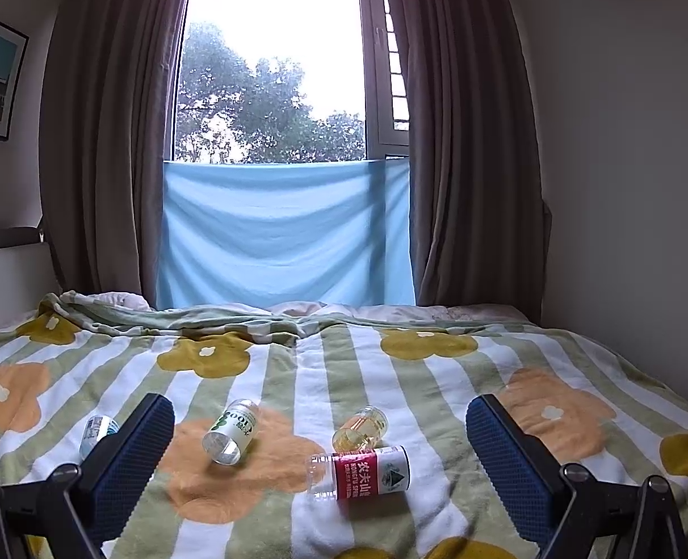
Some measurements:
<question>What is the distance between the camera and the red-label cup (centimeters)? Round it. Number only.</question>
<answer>36</answer>
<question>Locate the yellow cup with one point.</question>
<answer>359,429</answer>
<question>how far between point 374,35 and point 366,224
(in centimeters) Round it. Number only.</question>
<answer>92</answer>
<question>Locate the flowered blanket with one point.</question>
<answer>431,382</answer>
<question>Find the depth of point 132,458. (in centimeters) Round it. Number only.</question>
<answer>7</answer>
